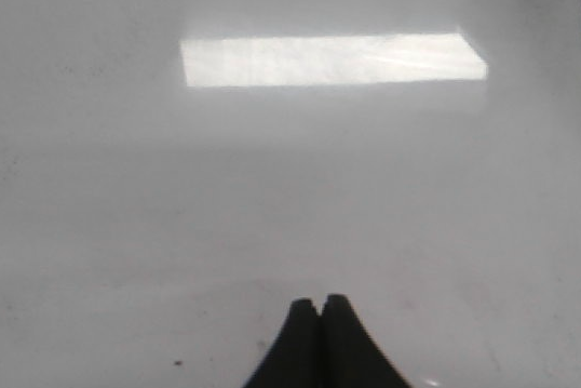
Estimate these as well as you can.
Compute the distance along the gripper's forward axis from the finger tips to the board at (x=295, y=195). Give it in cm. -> 4.7
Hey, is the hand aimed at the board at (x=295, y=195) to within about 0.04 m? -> Yes.
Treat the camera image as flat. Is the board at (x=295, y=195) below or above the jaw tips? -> Above.
